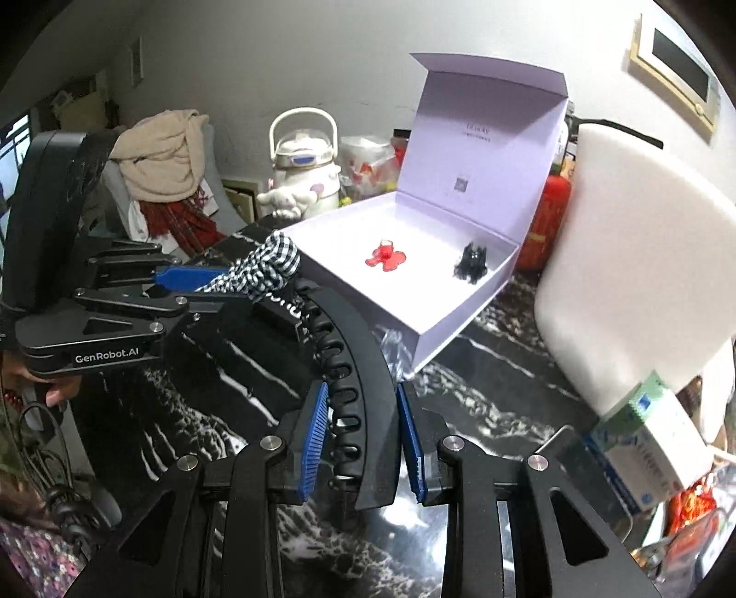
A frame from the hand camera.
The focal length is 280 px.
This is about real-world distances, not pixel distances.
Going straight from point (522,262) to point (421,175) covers 8in.
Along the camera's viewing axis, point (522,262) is 15in out.
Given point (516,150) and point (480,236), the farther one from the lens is point (480,236).
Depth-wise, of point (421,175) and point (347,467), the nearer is point (347,467).
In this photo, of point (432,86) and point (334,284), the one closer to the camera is point (334,284).
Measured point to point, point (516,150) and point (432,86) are 7in apart.
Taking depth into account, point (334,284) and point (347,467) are 8in apart.
